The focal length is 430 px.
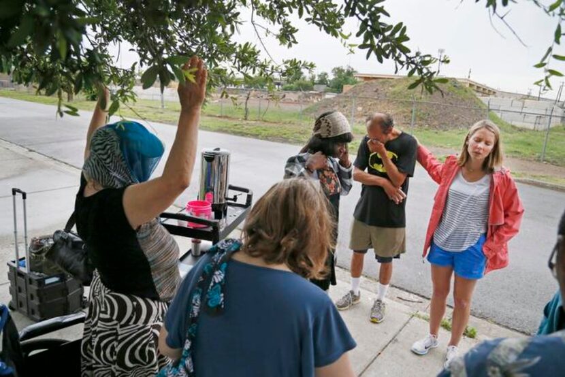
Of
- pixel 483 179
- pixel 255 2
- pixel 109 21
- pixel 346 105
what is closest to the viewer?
pixel 109 21

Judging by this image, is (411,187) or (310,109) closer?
(411,187)

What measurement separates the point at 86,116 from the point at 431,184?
17.2m

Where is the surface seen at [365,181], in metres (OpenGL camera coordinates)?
(0.66, 0.06, -3.40)

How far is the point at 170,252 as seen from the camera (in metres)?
1.81

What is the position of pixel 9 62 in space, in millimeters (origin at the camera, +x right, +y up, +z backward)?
(-930, 431, -1458)

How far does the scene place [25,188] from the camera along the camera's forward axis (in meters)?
7.13

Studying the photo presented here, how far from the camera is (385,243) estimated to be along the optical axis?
349cm

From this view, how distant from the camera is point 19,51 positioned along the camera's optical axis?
1.31m

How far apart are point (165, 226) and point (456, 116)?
27.1m

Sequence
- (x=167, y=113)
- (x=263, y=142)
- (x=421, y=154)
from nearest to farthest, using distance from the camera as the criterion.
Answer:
(x=421, y=154) → (x=263, y=142) → (x=167, y=113)

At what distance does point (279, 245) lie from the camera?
1.35 metres

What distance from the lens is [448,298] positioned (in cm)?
429

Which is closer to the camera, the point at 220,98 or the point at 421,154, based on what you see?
the point at 220,98

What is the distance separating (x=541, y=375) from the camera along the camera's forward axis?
0.67m

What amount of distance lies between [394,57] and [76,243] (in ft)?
6.29

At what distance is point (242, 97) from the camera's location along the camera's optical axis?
7.89 ft

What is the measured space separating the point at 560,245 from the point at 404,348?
2.78 metres

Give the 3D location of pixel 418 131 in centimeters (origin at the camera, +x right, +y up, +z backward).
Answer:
(760, 318, -2391)

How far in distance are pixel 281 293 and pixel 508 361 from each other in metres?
0.67

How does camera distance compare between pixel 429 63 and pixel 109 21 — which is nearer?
pixel 429 63

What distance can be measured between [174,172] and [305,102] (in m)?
30.4

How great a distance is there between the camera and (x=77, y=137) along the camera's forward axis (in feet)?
44.5
